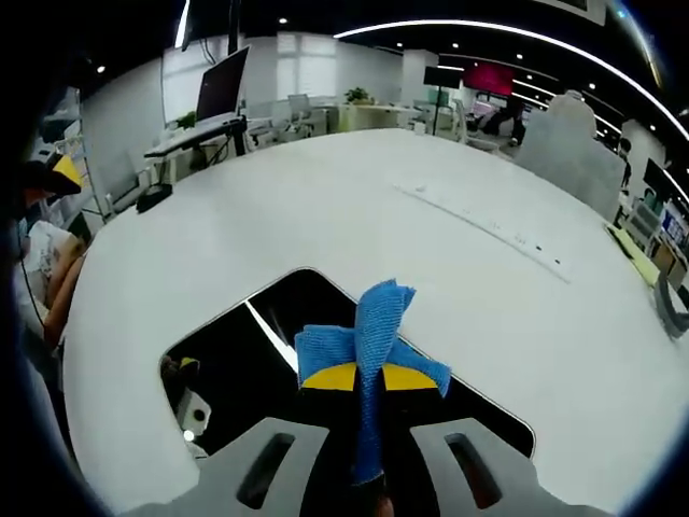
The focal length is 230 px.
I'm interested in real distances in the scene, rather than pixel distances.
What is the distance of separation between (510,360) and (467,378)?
4.2 cm

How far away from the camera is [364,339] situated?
0.113 metres

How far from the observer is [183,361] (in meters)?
0.115

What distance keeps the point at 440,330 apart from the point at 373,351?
6.9 cm

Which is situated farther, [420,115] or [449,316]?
[420,115]

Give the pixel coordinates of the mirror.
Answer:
(258, 366)

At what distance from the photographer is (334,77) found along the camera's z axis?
12.274 feet

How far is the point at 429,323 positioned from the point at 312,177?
313 millimetres

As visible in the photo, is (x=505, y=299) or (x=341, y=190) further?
(x=341, y=190)

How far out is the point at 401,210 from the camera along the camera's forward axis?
0.281 m

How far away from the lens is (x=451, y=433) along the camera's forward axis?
0.049 m

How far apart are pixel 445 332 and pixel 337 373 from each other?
9.3 cm

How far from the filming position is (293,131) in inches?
139.17

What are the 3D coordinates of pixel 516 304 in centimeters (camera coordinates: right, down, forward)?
(14.4, 3.7, 16.8)

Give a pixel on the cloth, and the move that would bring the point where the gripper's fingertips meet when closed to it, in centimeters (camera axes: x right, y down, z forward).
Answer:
(364, 334), offset (-0.8, -1.8, -1.2)

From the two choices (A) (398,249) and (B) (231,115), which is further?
(B) (231,115)

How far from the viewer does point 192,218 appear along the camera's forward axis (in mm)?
272

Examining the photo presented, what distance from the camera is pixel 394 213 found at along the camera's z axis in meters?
0.273

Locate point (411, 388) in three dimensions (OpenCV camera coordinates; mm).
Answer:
(21, 48, 77)
